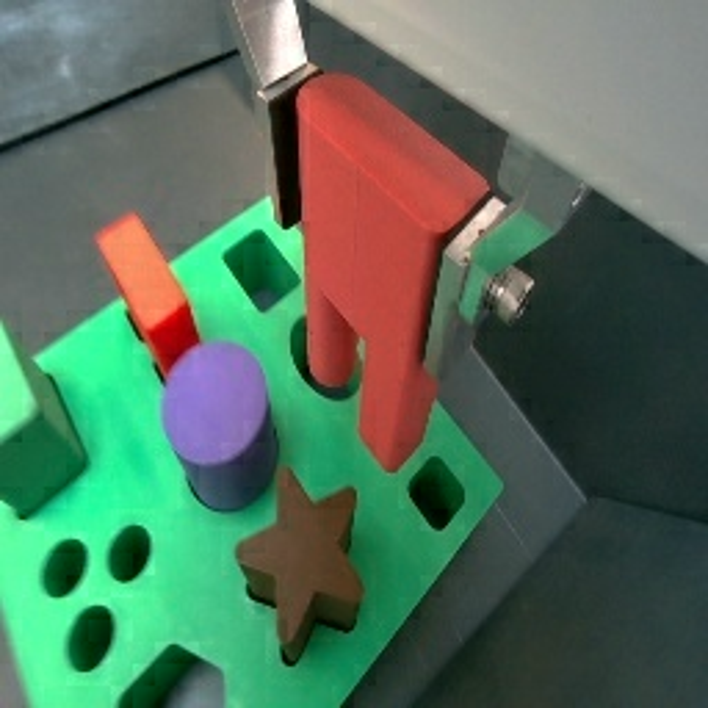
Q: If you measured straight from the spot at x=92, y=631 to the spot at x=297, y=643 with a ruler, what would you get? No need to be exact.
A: approximately 122 millimeters
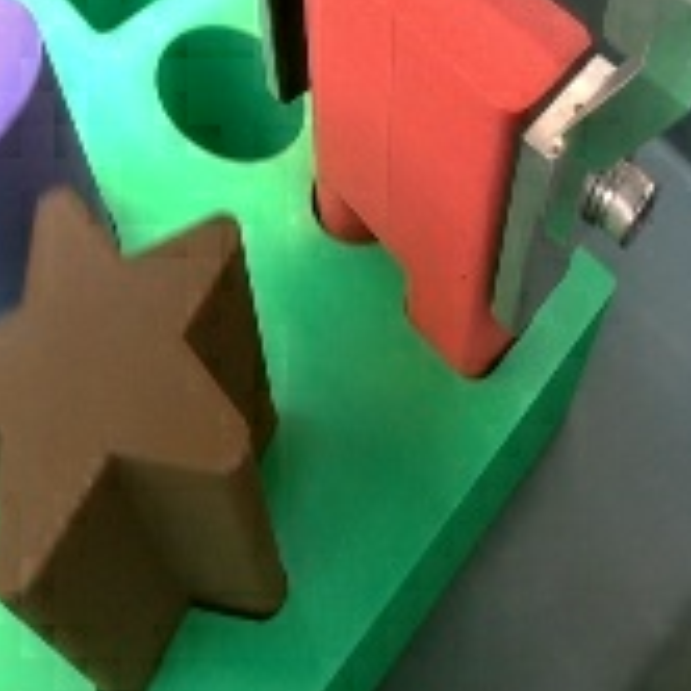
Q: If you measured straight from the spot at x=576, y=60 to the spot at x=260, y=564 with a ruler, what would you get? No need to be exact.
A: approximately 81 millimeters
